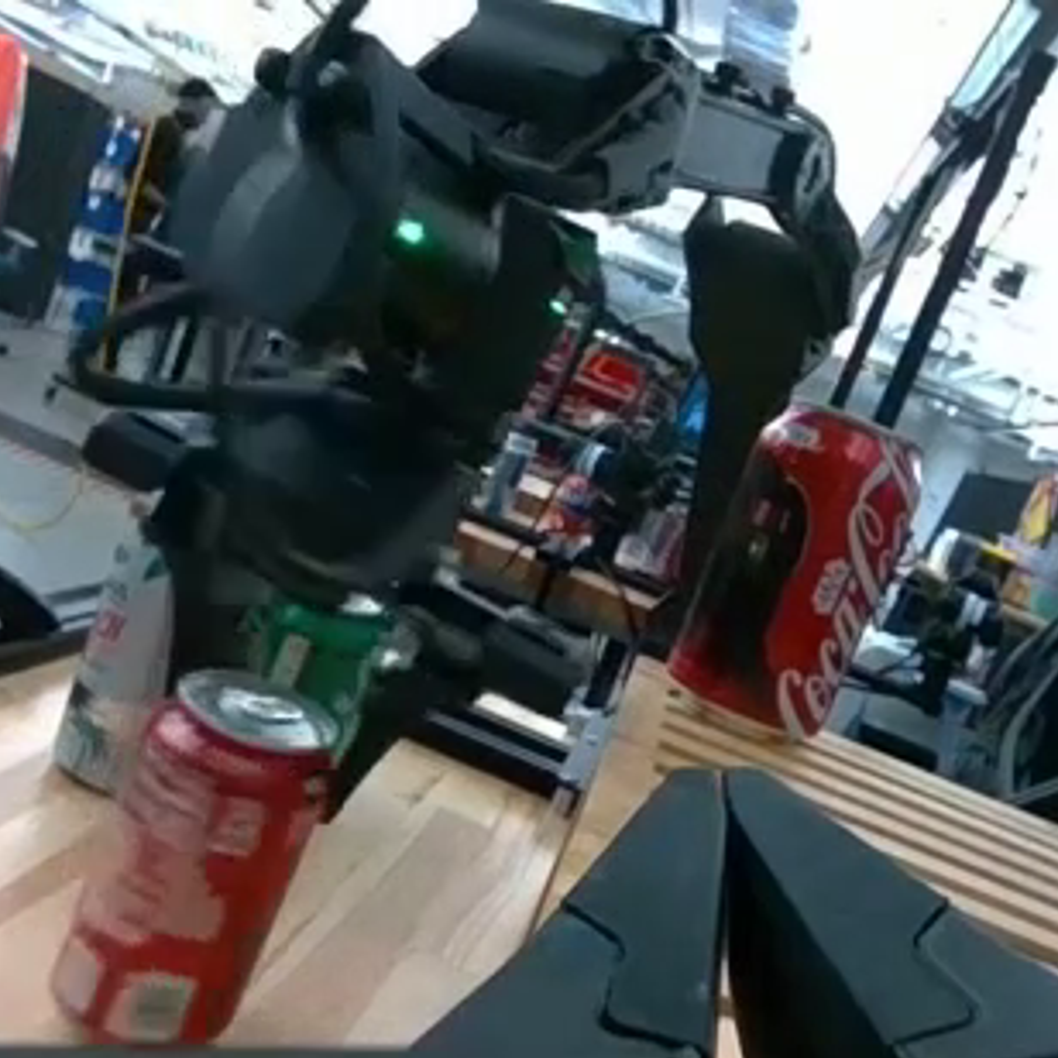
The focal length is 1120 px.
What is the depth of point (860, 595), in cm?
45.5
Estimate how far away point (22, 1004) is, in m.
0.390
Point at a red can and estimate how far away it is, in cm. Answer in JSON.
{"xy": [224, 795], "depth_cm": 37.9}
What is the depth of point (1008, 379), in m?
5.095
